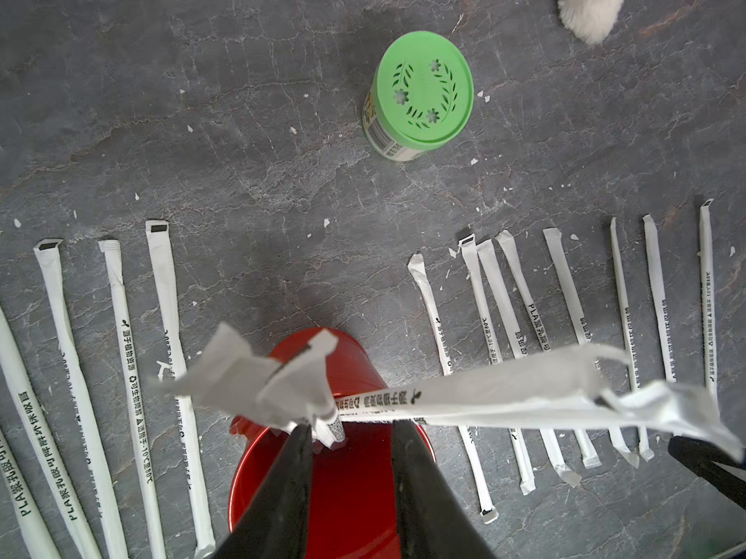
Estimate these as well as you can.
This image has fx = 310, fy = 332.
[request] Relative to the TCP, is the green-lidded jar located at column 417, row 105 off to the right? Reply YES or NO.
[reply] YES
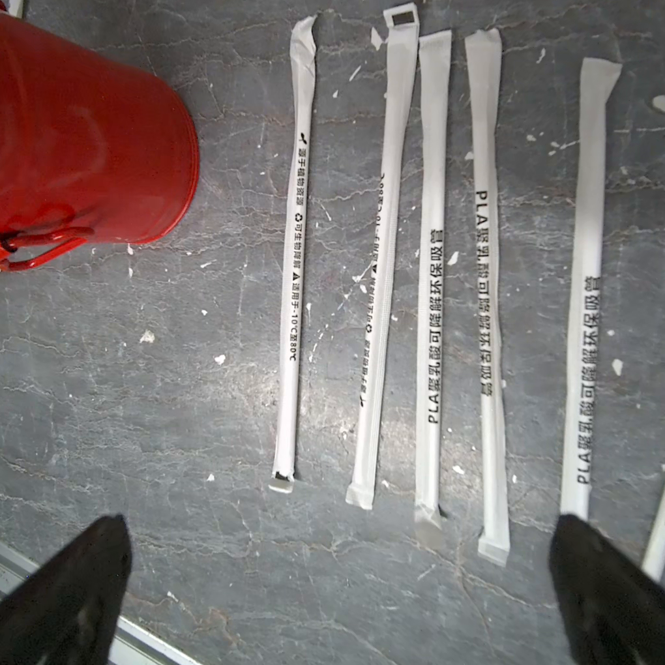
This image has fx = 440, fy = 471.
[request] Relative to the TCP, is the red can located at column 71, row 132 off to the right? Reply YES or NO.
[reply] NO
